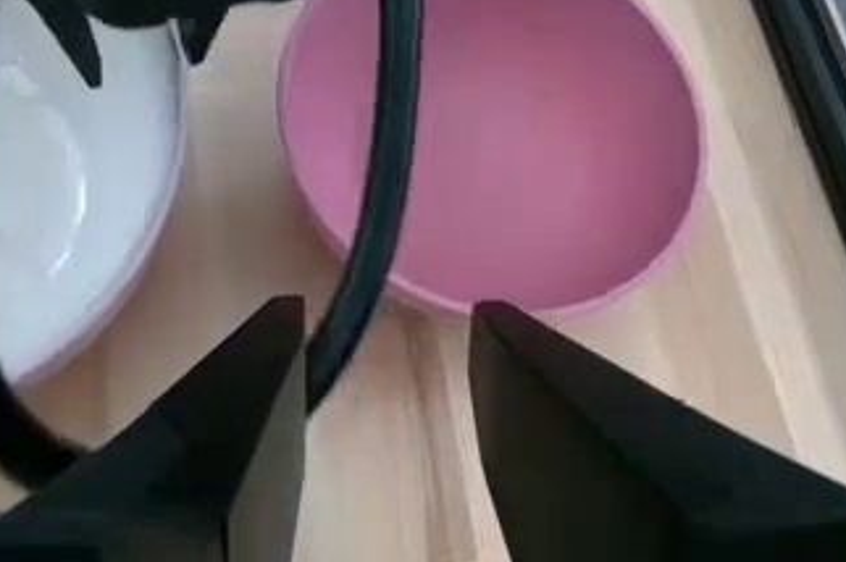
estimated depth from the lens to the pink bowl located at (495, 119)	365 millimetres
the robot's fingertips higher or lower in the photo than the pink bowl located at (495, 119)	Lower
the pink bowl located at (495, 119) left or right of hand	Right
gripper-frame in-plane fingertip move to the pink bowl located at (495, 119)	68 millimetres to the right / 40 millimetres down
